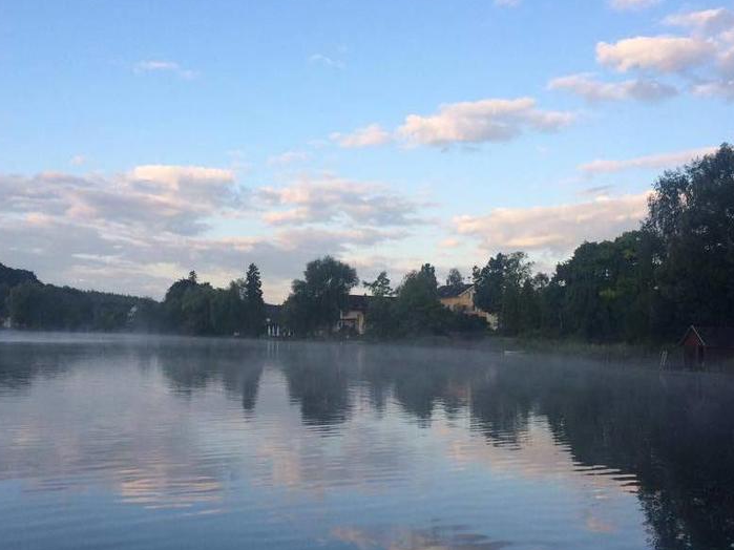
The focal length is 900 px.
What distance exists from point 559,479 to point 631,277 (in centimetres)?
6238

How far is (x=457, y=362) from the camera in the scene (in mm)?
65161

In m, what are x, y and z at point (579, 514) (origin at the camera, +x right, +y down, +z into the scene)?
(2.79, 3.17, 11.85)

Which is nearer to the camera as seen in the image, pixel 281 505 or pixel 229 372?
pixel 281 505

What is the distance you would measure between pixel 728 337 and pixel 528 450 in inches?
1553

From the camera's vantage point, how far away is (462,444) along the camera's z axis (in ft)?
61.6

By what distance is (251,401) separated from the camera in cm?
2754

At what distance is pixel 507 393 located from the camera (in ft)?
112

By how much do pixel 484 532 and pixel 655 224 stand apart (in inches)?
2227

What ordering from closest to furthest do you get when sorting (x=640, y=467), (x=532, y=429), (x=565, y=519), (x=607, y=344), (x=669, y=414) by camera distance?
(x=565, y=519) < (x=640, y=467) < (x=532, y=429) < (x=669, y=414) < (x=607, y=344)

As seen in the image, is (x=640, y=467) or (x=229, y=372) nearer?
(x=640, y=467)

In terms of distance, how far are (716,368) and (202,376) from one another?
28727 mm

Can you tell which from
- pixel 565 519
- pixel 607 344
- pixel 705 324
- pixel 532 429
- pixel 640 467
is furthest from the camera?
pixel 607 344

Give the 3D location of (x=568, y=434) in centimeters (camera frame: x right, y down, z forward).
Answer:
(471, 372, 2104)

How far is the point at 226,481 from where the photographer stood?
13.5 m

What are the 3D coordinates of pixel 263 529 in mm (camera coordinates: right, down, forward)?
(-1221, 2990, 10435)

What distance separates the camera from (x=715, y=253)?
5197cm

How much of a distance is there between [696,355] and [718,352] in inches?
51.4

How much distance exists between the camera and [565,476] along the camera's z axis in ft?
49.0

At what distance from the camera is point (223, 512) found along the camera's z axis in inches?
445

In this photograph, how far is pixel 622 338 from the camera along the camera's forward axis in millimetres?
73999

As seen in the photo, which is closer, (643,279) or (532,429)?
(532,429)

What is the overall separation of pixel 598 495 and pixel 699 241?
42.3 meters
